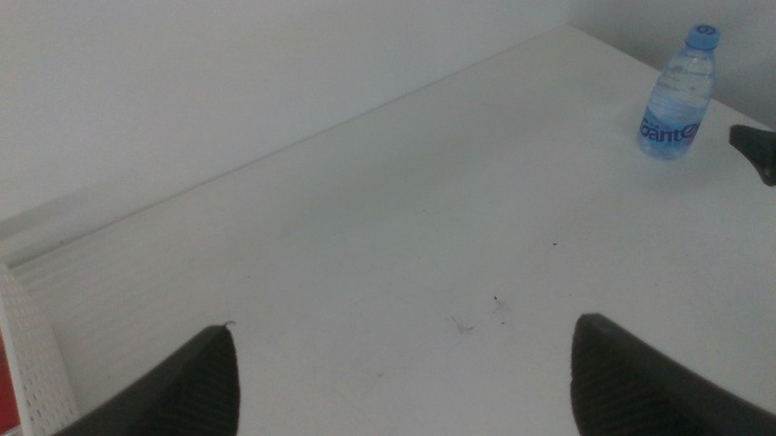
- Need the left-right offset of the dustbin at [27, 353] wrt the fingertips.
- 28.1 centimeters left
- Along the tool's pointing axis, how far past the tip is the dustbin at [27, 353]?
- around 25.8 centimeters
